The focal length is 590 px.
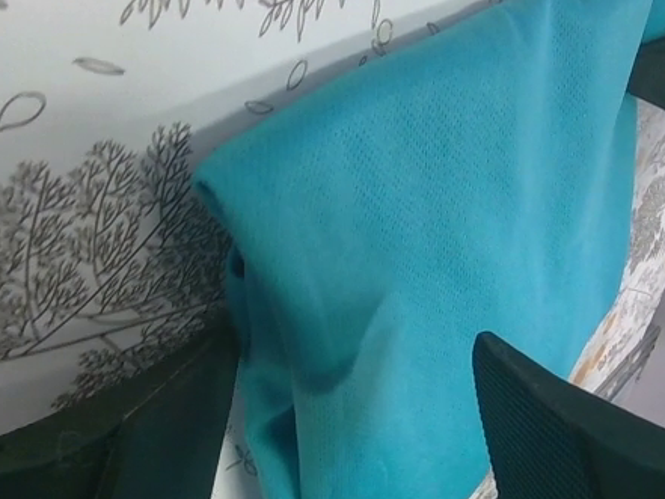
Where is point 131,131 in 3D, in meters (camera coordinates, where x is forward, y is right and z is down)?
(0.111, -0.037, -0.022)

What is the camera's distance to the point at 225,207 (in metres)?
0.117

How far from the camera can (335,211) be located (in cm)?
13.5

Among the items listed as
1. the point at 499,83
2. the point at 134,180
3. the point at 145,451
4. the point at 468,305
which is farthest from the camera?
the point at 468,305

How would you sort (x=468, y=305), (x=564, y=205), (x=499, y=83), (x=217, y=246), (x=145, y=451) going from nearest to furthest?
(x=145, y=451)
(x=217, y=246)
(x=499, y=83)
(x=468, y=305)
(x=564, y=205)

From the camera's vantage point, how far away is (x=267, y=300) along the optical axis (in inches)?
5.35

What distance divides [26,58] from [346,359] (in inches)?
3.81

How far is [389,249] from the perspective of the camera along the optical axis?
15.1 cm

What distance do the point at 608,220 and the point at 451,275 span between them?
12.2 centimetres

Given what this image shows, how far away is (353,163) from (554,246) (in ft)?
0.370

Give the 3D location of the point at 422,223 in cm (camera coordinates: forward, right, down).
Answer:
(15.7, 2.4, -0.7)

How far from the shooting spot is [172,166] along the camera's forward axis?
0.396 feet

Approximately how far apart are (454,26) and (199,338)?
103mm

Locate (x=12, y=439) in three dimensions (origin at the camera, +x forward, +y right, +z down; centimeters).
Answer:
(7.8, -4.2, 2.5)

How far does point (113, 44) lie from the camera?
0.337ft

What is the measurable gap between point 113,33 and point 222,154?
28 mm

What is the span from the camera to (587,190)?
21.7 centimetres

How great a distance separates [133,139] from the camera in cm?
11.2

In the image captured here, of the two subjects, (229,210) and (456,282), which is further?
(456,282)

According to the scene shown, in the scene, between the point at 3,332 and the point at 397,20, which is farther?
the point at 397,20

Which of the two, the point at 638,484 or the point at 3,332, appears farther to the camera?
the point at 3,332

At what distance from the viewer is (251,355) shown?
0.152 meters

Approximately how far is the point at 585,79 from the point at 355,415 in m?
0.131
